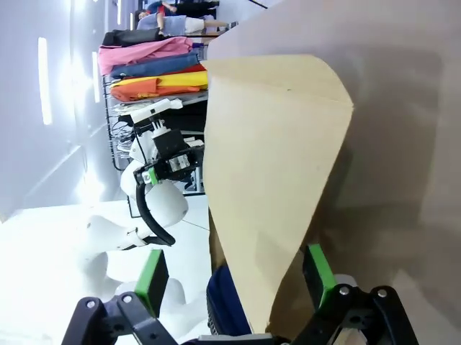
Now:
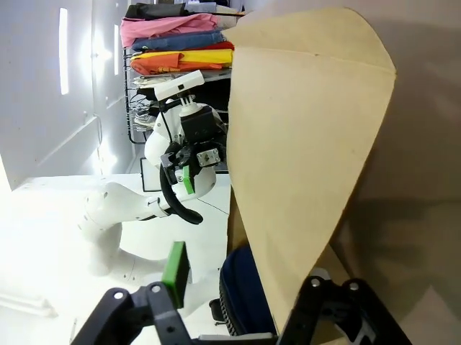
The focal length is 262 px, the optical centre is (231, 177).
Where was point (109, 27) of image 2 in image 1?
[88, 55]
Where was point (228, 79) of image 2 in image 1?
[206, 102]
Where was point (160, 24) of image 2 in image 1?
[137, 49]
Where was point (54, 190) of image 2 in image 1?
[43, 221]
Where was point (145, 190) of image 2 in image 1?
[132, 216]
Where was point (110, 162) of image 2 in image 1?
[97, 190]
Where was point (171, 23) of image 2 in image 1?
[147, 48]
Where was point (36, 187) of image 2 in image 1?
[25, 218]
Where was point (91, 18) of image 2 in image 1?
[69, 46]
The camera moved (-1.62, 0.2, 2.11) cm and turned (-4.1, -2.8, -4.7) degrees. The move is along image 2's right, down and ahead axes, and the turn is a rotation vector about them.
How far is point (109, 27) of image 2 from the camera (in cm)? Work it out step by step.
In image 1: (88, 55)
Lens distortion: too large to triangulate
Estimated depth ≈ 383.7 cm
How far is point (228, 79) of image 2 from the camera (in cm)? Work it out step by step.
In image 1: (206, 102)
Lens distortion: too large to triangulate
Estimated depth ≈ 174.9 cm
